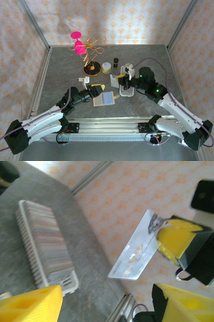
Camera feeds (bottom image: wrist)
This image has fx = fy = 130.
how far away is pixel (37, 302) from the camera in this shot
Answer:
6.7 cm
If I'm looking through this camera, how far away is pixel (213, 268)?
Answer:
16.6 cm
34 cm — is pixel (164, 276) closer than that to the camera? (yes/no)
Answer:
no
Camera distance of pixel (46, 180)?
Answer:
62.4 cm
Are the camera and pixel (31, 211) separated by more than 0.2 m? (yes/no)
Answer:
yes
